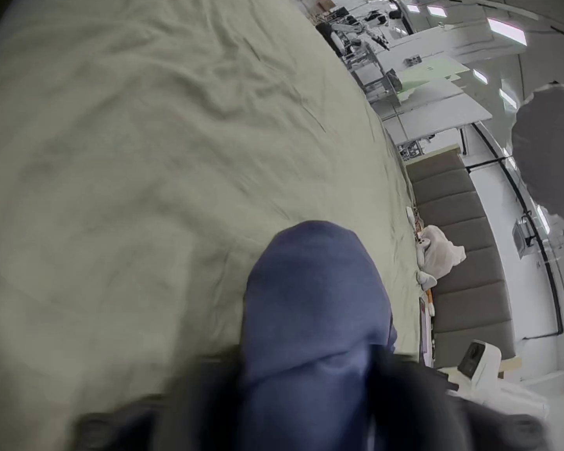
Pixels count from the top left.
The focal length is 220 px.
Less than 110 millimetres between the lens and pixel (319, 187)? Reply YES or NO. NO
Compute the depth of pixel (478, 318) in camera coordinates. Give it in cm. 57.0 centimetres
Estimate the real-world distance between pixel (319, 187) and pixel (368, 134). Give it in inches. 17.6 inches
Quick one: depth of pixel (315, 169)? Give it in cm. 22.5 centimetres
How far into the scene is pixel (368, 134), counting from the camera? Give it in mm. 557 millimetres
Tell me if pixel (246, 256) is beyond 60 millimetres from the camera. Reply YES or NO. YES
